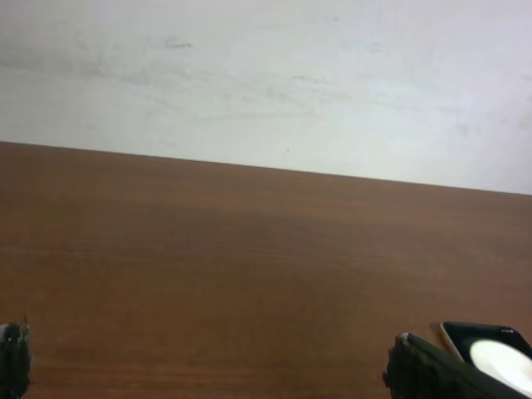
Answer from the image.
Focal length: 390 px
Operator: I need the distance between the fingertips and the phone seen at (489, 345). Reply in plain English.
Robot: Distance from the fingertips to the phone seen at (489, 345): 349 millimetres.
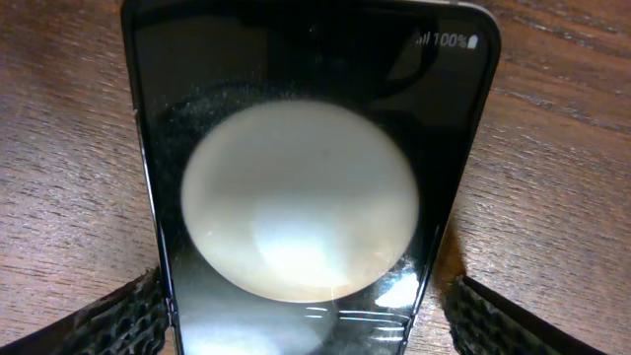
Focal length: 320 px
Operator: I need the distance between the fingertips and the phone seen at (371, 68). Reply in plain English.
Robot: Distance from the fingertips to the phone seen at (371, 68): 65 millimetres.
